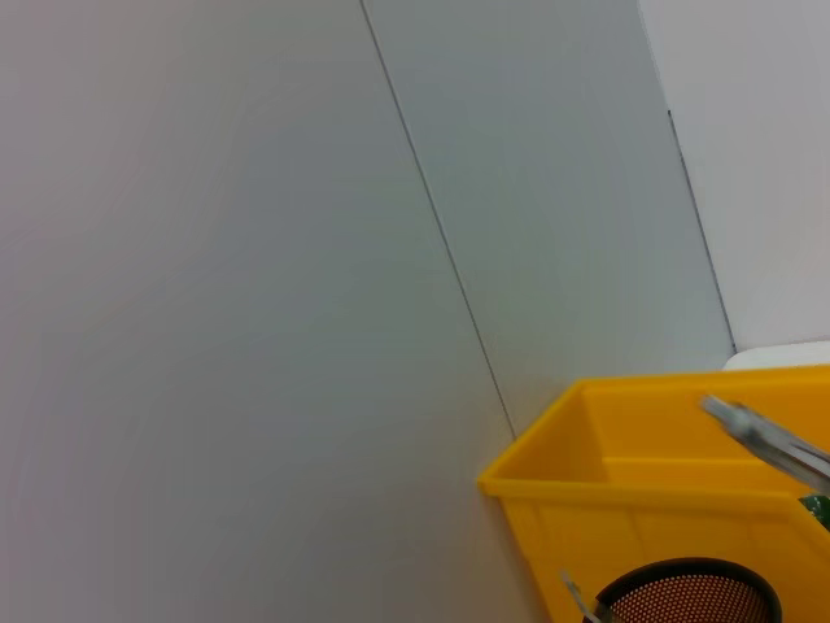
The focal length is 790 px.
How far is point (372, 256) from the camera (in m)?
0.43
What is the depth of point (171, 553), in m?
0.33
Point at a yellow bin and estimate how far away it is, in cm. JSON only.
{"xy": [610, 502], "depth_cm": 42.7}
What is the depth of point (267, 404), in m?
0.37
